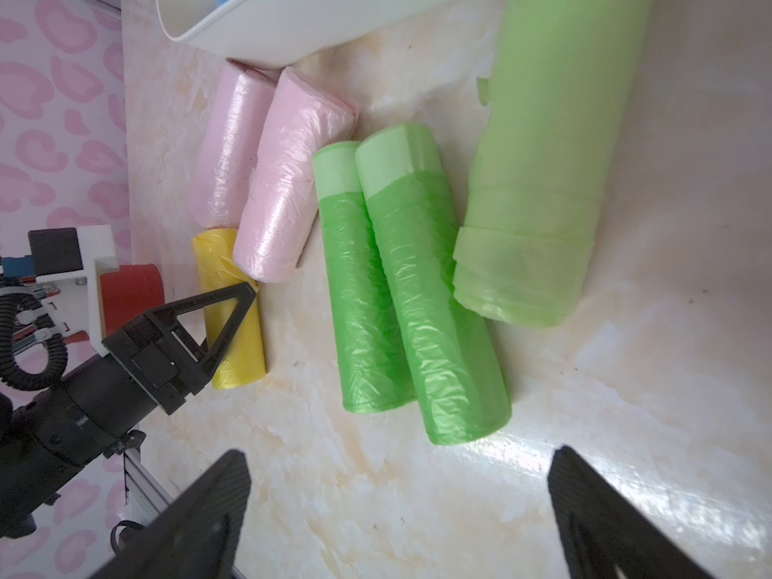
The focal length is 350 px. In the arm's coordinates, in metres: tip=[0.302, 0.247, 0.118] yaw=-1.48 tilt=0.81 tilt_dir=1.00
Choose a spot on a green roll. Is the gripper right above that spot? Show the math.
Green roll: pixel (463, 396)
Where the gripper would land: (525, 380)
Error right in the image ≈ -0.015 m
Error up in the image ≈ -0.001 m
Image right, in the arm's axes = (cos(yaw), sin(yaw)) = (cos(-1.48), sin(-1.48)) = (0.091, -0.996)
Image up, in the arm's axes = (-sin(yaw), cos(yaw)) = (0.996, 0.091)
Move = error right × image right + error up × image up = -0.015 × (0.091, -0.996) + (-0.001) × (0.996, 0.091) = (-0.002, 0.015) m
New position = tip + move = (0.302, 0.247) + (-0.002, 0.015) = (0.300, 0.262) m
Distance to move = √((-0.002)² + 0.015²) = 0.015 m
Lined up (within 0.02 m)? 0.015 < 0.02, so yes
